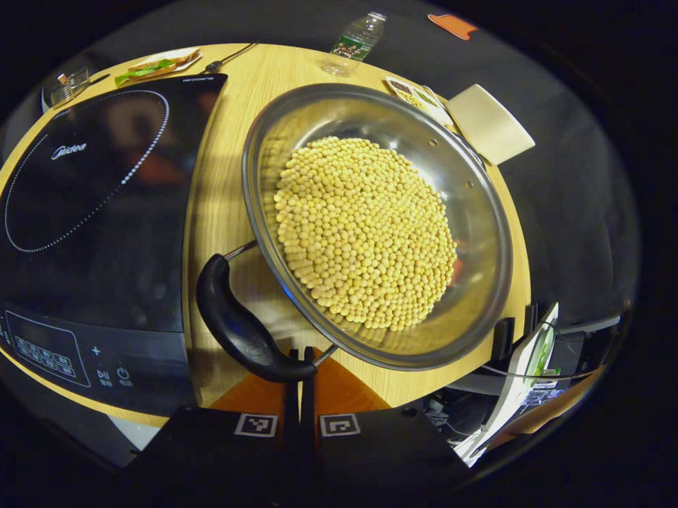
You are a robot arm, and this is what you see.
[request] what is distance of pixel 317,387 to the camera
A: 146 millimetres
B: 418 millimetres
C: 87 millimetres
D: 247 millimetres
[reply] C
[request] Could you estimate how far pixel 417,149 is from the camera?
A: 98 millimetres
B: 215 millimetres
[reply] B
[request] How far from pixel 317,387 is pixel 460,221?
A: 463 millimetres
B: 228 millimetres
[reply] B
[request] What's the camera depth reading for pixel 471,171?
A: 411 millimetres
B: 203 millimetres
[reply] B
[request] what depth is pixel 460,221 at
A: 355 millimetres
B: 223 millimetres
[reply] B
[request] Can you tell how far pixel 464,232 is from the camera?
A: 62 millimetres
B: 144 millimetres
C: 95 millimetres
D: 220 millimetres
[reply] D
